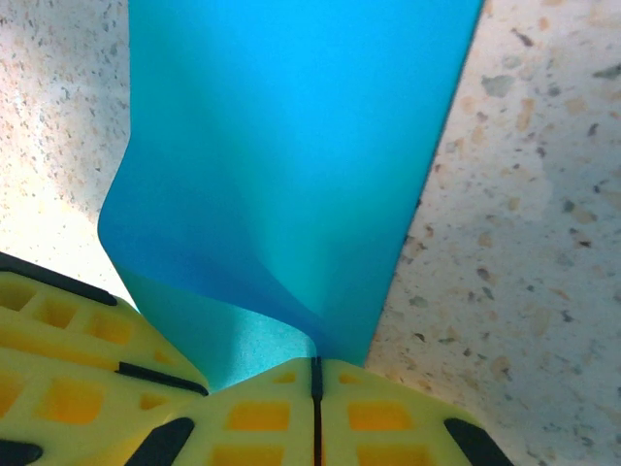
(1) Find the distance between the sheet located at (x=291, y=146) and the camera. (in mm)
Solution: About 86mm.
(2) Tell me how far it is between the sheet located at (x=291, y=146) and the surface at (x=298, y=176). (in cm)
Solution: Best guess: 0.7cm.
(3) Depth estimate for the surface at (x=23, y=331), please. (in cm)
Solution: 7.8cm or so.
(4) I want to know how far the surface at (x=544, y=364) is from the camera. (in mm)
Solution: Roughly 69mm.
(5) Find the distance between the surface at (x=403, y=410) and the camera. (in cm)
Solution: Close to 6.7cm.
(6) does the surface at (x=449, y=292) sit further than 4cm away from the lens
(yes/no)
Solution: yes
